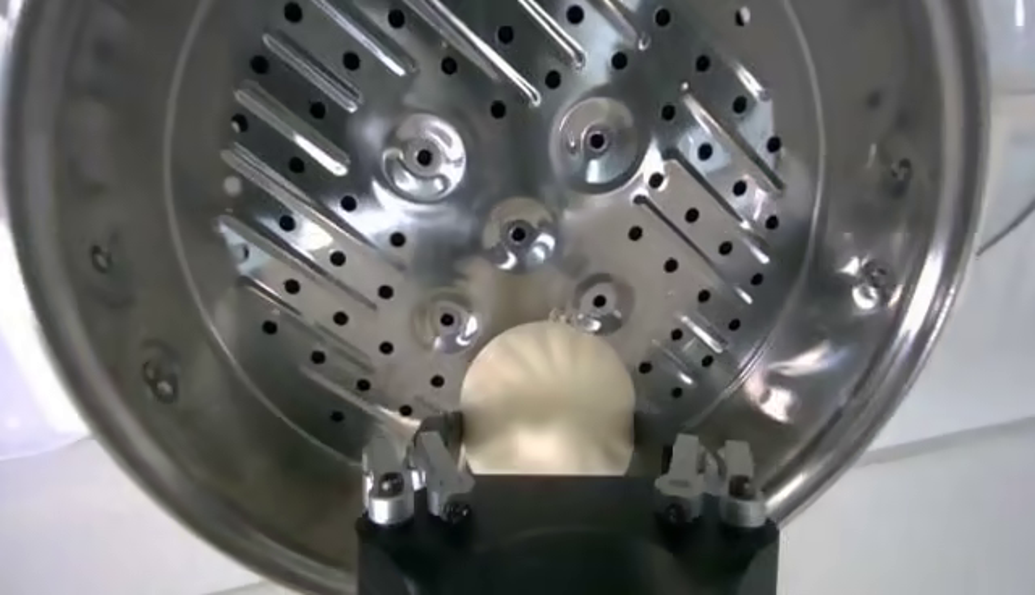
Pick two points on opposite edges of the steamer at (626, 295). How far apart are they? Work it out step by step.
Real size ≈ 29.7 cm
Endpoints: (29, 295), (954, 295)
Apparent size = 954 - 29 = 925 px
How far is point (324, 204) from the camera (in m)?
0.220
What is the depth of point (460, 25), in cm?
20.0
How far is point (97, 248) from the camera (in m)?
0.170
